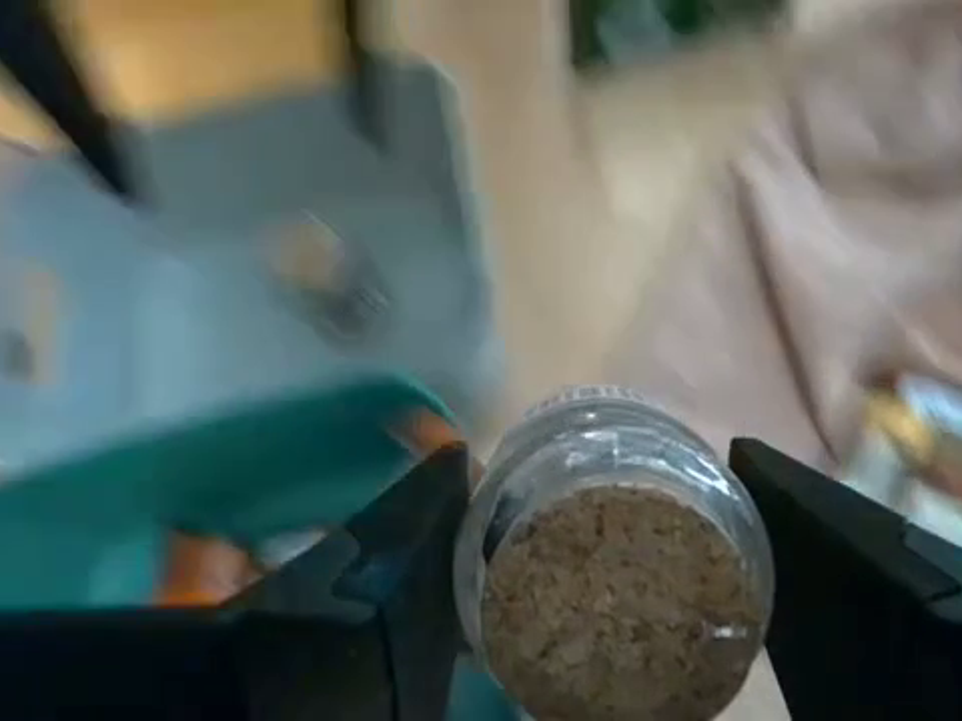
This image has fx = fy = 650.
Splitting the image down the middle and listing items per half, on which half's list, left or right, does the beige-pink cloth at column 900, row 241 appear?
Answer: right
If this photo were flipped left-to-right, on which side would the beige-pink cloth at column 900, row 241 appear, left or right?
Answer: left
